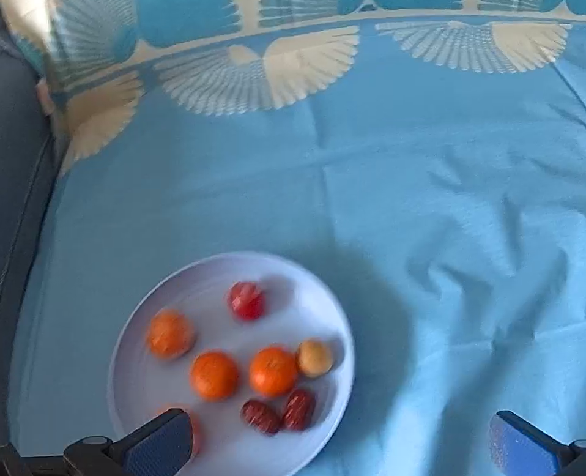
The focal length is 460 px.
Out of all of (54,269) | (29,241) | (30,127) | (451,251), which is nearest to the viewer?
(451,251)

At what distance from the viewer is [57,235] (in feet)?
1.518

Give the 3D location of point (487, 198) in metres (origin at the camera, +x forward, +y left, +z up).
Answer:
(0.388, -0.175, 0.040)

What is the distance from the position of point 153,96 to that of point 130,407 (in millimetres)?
415

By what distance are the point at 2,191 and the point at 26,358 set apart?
194 millimetres

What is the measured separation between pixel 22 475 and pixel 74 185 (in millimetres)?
503

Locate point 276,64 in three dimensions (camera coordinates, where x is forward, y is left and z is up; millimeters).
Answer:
(554, 25, 222)

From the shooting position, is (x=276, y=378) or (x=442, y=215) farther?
(x=442, y=215)

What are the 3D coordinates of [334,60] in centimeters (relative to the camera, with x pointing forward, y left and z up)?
(53.8, -4.7, 22.2)

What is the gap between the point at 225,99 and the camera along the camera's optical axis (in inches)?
21.23

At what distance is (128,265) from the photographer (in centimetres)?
42.4

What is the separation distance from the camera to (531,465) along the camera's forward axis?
94mm

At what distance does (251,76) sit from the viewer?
1.818 feet

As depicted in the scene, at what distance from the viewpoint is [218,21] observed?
0.550 meters

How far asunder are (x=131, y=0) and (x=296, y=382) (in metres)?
0.505

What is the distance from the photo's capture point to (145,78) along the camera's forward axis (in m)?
0.582

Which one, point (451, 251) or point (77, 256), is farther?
point (77, 256)

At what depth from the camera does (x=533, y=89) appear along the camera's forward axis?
46.0 cm

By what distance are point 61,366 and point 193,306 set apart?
140 millimetres

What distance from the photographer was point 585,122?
42.2cm

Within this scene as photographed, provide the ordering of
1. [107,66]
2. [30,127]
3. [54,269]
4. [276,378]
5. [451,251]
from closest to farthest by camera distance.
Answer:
[276,378] → [451,251] → [54,269] → [30,127] → [107,66]

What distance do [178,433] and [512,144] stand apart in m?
0.422
